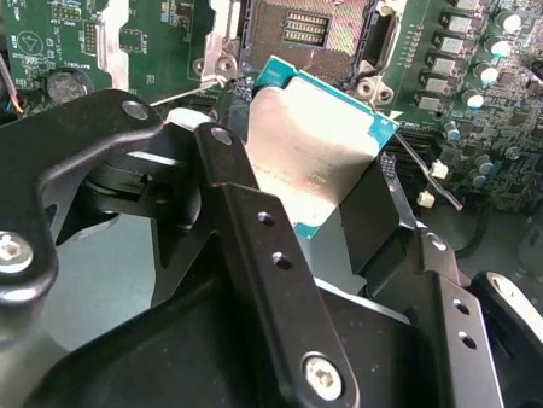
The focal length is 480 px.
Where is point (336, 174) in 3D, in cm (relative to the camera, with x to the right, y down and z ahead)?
(2.0, -0.9, 15.1)

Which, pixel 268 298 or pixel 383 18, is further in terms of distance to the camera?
pixel 383 18

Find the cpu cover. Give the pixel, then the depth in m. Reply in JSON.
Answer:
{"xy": [158, 18], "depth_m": 0.220}

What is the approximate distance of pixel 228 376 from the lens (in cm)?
6.7

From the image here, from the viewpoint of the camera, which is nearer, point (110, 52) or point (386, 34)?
point (110, 52)

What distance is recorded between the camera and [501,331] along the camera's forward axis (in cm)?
10.4

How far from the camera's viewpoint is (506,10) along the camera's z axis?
215mm

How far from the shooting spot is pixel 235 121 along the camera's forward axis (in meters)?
0.131

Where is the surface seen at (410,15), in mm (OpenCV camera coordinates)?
(65, -89, 217)

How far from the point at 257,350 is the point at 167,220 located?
0.179ft

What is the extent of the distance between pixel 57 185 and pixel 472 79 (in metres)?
0.216

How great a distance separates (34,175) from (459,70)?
21.4 centimetres

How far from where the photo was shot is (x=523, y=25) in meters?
0.220

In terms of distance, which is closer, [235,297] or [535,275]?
[235,297]

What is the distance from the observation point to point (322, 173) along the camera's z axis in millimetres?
150

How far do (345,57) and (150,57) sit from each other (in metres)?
0.096

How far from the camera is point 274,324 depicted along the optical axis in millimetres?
68

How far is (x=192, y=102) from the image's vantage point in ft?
0.799
